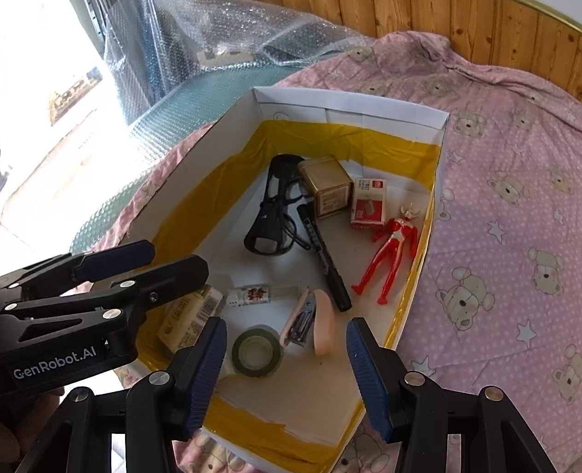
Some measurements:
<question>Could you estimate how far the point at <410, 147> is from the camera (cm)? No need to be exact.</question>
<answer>about 27 centimetres</answer>
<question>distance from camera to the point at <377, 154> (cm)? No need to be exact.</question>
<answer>about 30 centimetres</answer>
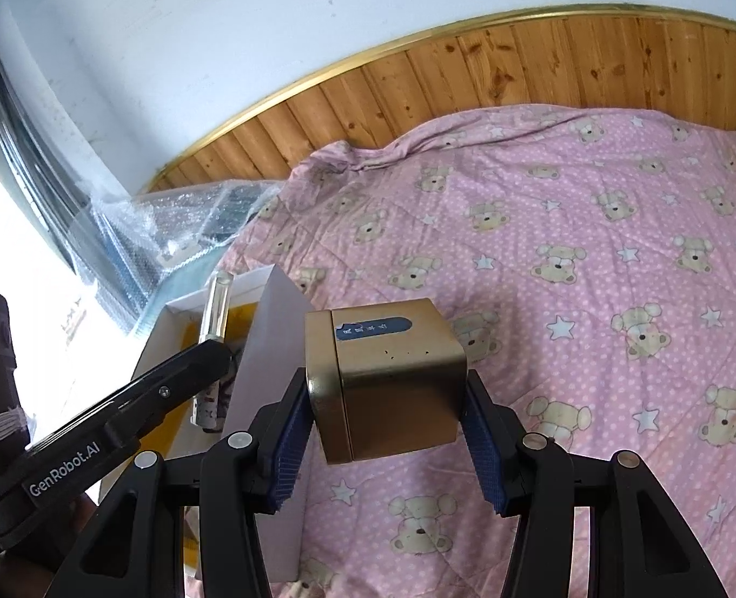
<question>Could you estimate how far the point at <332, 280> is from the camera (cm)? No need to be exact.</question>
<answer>about 48 centimetres</answer>
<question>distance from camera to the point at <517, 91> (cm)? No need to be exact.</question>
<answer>about 44 centimetres</answer>
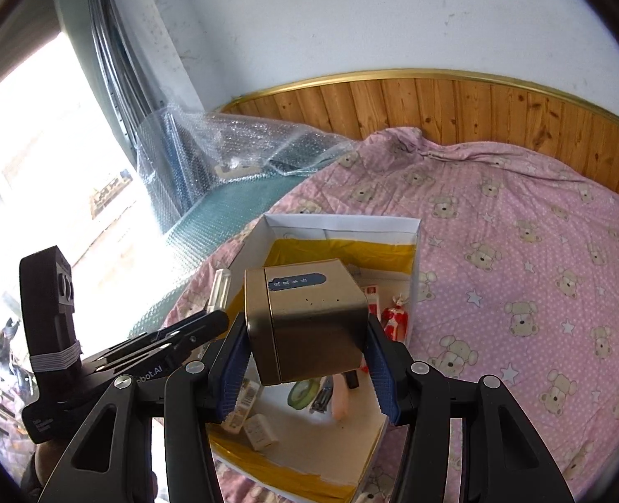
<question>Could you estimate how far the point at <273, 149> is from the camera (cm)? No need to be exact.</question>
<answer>about 70 centimetres</answer>
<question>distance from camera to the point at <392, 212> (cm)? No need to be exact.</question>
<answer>about 46 centimetres</answer>
